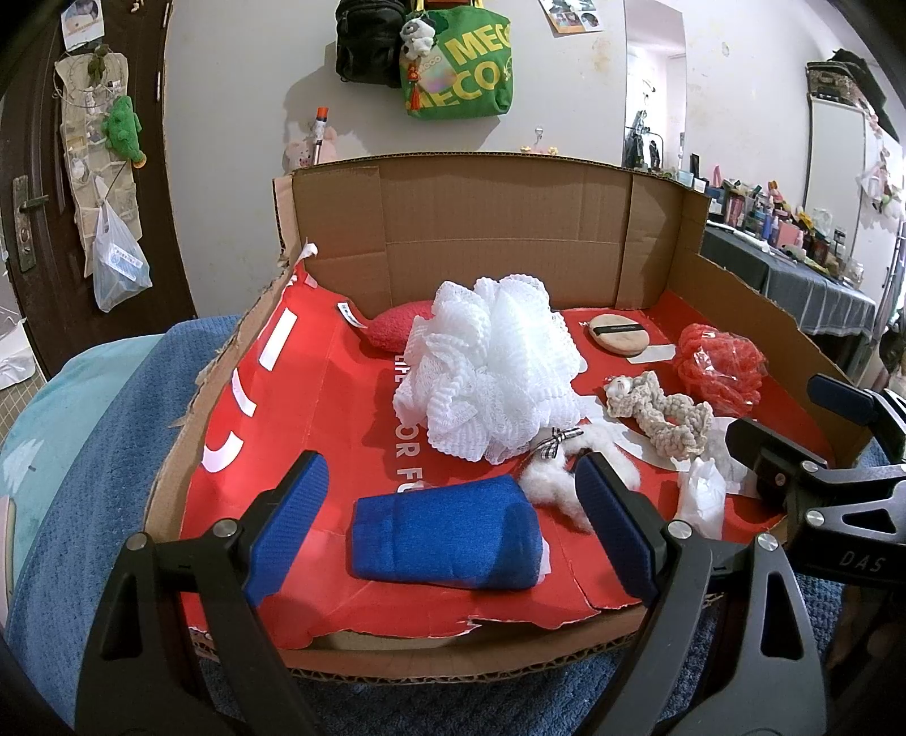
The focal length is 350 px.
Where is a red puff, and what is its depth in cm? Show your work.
Pixel: (388, 330)
Opposite edges: (378, 348), (415, 301)
Apparent size = √((415 - 378)² + (348 - 301)²) = 60 px
Physical size ≈ 4.4 cm
Depth = focal length · physical size / apparent size = 350 · 4.4 / 60 = 25.7 cm
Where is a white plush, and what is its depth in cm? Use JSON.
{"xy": [545, 481], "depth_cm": 14.3}
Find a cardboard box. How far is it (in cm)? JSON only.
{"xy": [394, 226], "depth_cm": 25.2}
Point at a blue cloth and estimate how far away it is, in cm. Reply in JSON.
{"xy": [470, 535], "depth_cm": 12.5}
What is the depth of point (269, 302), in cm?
18.7
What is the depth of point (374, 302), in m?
0.28
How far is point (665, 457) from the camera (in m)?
0.16
